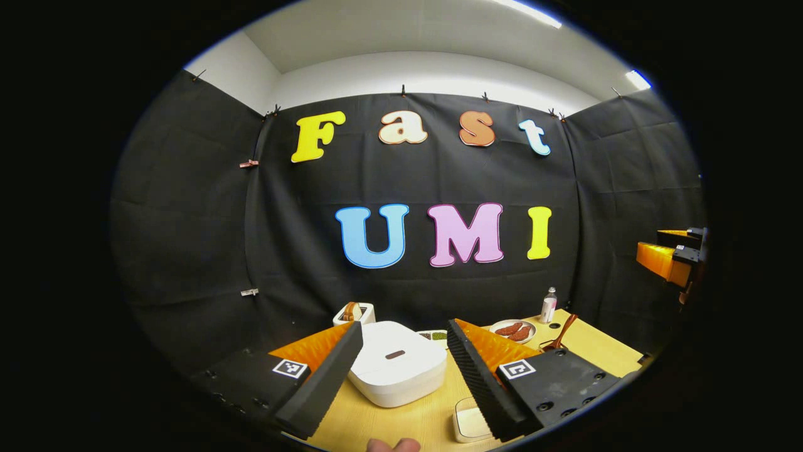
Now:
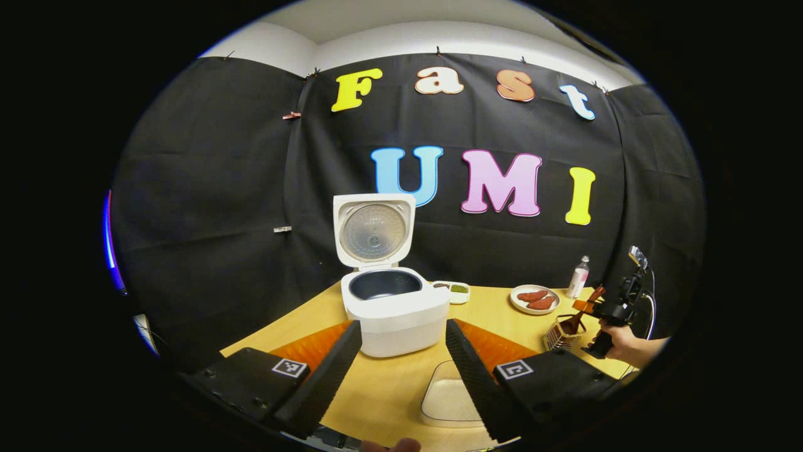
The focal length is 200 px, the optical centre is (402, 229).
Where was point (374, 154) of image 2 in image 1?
[338, 214]
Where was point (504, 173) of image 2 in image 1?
[468, 225]
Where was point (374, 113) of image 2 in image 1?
[336, 167]
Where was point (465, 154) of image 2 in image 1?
[431, 210]
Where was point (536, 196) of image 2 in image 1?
[499, 242]
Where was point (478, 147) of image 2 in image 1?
[442, 201]
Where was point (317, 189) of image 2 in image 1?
[280, 249]
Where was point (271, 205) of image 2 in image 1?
[235, 267]
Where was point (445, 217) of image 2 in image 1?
[414, 273]
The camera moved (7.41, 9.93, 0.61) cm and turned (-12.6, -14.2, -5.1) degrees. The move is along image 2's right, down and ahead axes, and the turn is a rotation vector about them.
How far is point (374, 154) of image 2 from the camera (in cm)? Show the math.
In image 1: (338, 214)
Lens distortion: too large to triangulate
Depth by eye ≈ 85.3 cm
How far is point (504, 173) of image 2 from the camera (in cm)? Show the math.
In image 1: (468, 225)
Lens distortion: too large to triangulate
Depth by eye ≈ 72.9 cm
